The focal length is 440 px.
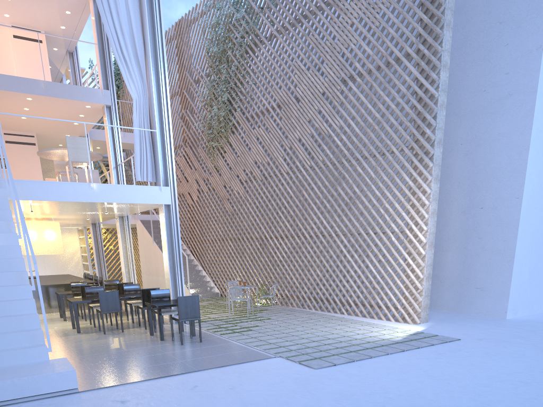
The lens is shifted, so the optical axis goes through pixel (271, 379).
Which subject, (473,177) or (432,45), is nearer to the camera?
(432,45)

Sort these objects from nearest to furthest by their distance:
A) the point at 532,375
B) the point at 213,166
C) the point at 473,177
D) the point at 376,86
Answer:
the point at 532,375
the point at 376,86
the point at 473,177
the point at 213,166

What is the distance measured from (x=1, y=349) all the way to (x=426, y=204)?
12.3 ft

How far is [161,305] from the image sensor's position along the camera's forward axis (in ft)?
12.6

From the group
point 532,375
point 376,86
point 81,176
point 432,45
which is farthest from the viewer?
point 81,176

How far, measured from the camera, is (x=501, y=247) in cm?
459

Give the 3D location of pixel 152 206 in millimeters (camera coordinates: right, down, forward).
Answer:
(-1275, -1850, 4693)

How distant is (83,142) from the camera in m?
4.04

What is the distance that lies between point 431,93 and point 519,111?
3.24 ft

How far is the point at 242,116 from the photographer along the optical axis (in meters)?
5.91

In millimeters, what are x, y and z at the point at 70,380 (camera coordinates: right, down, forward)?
(-1202, 12, 2614)

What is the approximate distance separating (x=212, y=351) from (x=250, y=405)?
49.9 inches

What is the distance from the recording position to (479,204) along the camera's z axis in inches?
186

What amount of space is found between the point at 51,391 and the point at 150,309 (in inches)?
67.7

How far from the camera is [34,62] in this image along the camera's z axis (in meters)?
6.10

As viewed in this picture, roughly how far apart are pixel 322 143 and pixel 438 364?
324 centimetres

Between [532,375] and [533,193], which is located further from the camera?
[533,193]

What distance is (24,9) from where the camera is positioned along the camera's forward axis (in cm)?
553

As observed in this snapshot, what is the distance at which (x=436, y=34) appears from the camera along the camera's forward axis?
12.5 ft

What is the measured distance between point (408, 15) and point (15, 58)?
17.4 feet

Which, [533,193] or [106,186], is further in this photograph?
[533,193]

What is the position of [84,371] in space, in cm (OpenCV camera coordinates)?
(-130, -5, 302)

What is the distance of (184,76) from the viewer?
22.7 feet
